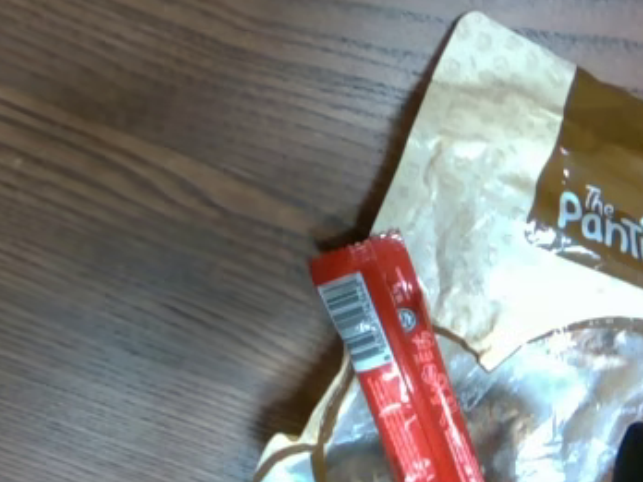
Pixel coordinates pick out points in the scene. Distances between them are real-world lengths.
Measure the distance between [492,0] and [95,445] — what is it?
0.222 meters

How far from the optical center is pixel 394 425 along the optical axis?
205mm

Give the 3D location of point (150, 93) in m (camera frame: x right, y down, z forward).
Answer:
(-0.058, -0.050, 0.200)

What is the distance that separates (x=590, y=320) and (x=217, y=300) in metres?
0.130

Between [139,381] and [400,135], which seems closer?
[400,135]

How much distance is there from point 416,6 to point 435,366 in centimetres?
11.9

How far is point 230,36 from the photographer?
0.644 feet

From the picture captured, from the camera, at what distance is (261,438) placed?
0.240 meters

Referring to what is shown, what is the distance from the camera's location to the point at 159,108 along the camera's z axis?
20.1cm

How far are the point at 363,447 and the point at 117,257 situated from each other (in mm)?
113

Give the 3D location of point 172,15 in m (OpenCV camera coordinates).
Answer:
(-0.049, -0.074, 0.193)

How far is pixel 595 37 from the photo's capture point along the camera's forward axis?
0.204m

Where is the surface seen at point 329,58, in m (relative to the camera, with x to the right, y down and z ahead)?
(0.002, -0.061, 0.200)

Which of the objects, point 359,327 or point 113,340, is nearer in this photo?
point 359,327

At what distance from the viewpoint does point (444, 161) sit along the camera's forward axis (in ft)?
0.655

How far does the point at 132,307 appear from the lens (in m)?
0.221

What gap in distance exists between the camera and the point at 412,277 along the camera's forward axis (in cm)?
20.3

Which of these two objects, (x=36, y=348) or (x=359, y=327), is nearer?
(x=359, y=327)

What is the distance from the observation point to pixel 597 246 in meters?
0.197

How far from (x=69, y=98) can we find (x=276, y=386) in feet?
0.426

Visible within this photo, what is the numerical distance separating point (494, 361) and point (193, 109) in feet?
0.443
